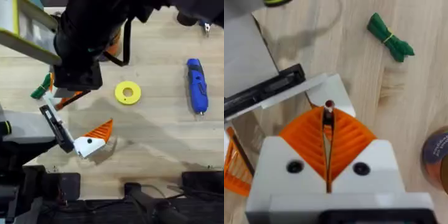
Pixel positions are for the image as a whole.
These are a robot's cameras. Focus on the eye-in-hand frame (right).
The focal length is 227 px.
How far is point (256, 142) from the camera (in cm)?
42.0
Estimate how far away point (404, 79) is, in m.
0.45
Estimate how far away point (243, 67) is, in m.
0.18
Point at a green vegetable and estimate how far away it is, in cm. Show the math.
Pixel: (390, 37)
Edge pixels: (370, 20), (406, 56)
Size in the image = √((406 − 370)² + (56 − 20)²) = 51 px
Real size ≈ 9.4 cm
Depth = focal length × real size / size in the image = 227 × 9.4 / 51 = 41.8 cm
